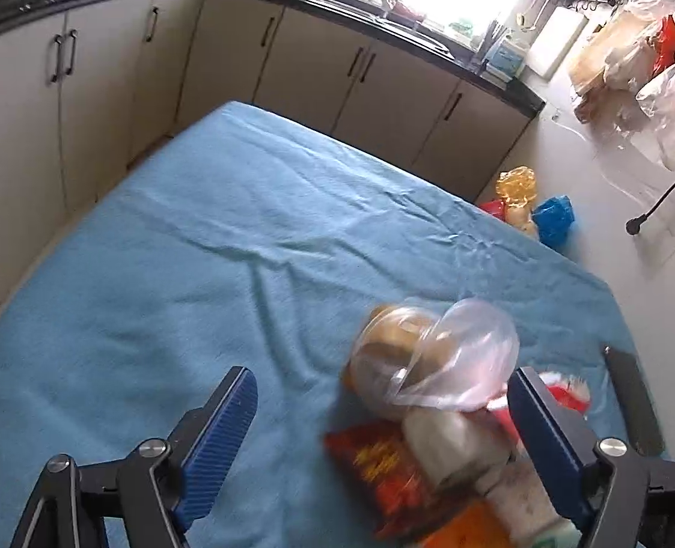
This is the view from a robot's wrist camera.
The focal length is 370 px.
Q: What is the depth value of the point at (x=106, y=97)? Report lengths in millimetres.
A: 911 millimetres, roughly.
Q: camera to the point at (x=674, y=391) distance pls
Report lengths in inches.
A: Somewhere near 16.3 inches.
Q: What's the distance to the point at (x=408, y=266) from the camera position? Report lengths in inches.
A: That's 14.1 inches.
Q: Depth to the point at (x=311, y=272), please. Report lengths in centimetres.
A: Close to 30.5 centimetres.
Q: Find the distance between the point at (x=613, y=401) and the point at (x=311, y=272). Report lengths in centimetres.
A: ~38.4 centimetres
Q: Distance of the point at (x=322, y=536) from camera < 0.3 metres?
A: yes
